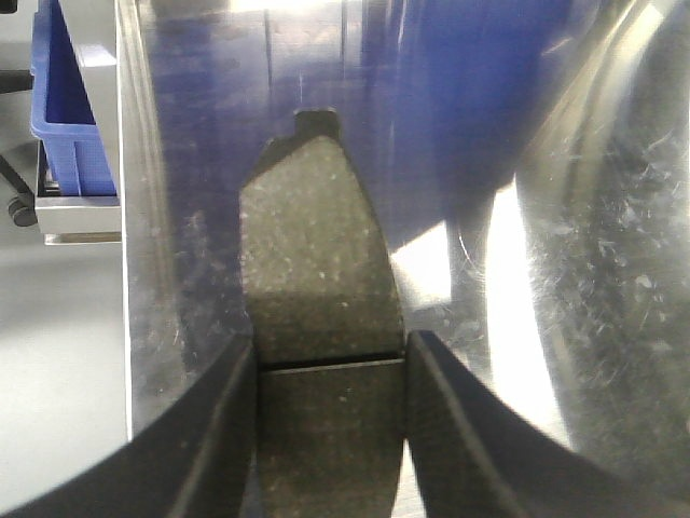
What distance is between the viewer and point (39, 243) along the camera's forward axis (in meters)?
1.13

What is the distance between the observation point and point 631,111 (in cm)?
45.8

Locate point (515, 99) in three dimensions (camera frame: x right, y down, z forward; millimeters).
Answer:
(149, -113, 441)

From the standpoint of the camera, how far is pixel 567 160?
411 mm

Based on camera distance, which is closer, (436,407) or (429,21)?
(436,407)

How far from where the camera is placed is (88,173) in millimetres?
773

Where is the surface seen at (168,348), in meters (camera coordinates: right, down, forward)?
(-0.087, 0.059, 0.280)

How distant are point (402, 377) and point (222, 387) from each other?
0.04 metres

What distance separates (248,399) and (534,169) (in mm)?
349

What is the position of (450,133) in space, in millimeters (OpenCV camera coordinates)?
(88, -78, 406)

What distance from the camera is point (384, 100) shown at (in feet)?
1.36

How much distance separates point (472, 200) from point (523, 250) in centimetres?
4.8

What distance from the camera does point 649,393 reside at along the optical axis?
1.037 ft

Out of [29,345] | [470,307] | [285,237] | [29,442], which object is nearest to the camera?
[285,237]

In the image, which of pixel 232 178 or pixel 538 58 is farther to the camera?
pixel 538 58

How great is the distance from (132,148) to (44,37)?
53.7 cm

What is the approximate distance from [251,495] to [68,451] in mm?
882

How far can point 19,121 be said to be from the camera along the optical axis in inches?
51.55

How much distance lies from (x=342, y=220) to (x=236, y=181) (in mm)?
234

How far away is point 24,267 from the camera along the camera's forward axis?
1098 millimetres

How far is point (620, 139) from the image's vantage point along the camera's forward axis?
0.43 metres

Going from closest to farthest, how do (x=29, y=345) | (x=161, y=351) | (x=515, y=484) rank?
(x=515, y=484)
(x=161, y=351)
(x=29, y=345)

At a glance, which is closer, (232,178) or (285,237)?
(285,237)
